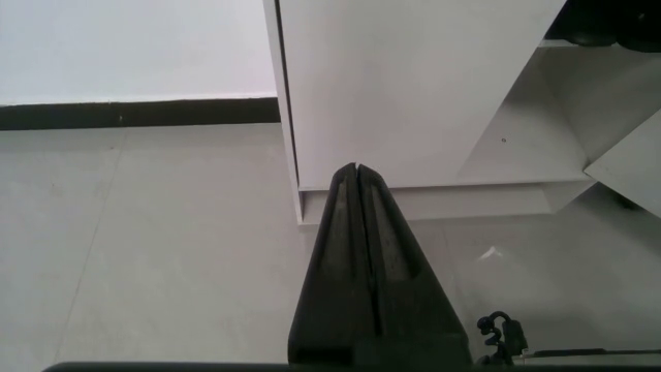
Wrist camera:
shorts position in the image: Not visible.
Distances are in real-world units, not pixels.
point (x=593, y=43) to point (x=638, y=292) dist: 42.9 cm.
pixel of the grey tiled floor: (x=154, y=238)
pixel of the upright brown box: Not in frame.
